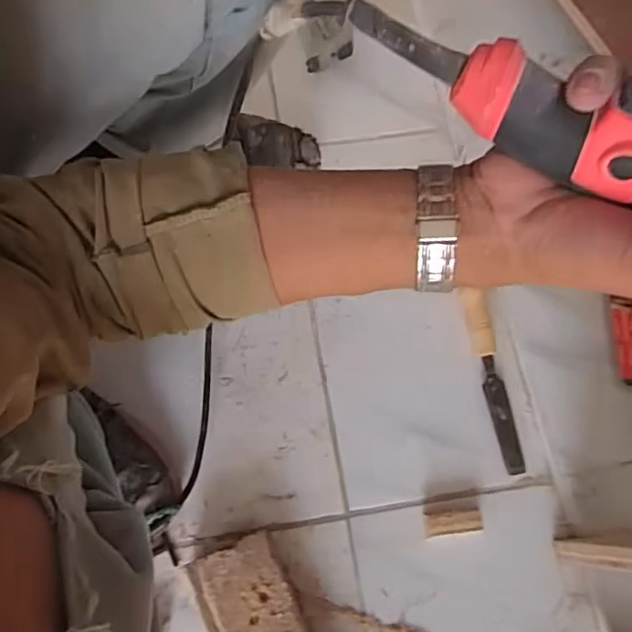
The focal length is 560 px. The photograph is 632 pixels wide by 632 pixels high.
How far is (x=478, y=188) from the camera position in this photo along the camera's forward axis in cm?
27.4

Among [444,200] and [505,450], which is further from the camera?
[505,450]

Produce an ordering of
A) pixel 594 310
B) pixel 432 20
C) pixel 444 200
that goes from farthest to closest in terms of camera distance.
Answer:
pixel 432 20, pixel 594 310, pixel 444 200

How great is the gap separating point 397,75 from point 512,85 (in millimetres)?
492

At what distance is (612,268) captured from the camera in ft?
0.792

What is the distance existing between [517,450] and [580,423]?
0.063 metres

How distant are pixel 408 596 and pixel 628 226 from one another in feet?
1.255

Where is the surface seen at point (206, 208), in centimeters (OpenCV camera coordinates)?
(-5.4, -5.3, 27.9)

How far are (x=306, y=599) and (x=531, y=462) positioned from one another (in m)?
0.241

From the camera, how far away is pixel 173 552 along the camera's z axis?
1.640 ft

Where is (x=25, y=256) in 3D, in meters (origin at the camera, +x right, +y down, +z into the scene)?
(-0.138, -0.028, 0.266)

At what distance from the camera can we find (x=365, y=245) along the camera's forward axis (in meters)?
0.285

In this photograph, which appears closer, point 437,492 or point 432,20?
point 437,492

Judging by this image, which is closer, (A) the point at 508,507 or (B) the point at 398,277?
(B) the point at 398,277

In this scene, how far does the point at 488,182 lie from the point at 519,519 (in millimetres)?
362

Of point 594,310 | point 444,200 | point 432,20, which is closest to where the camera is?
point 444,200

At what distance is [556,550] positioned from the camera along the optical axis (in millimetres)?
499

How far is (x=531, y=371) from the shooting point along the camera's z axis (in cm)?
55.2

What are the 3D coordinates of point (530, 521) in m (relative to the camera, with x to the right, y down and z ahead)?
(0.194, 0.186, 0.512)

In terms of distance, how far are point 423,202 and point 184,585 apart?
40.0 cm

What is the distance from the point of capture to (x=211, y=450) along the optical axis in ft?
1.744

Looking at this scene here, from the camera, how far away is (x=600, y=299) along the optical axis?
0.544 meters

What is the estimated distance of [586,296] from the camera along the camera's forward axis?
0.549m
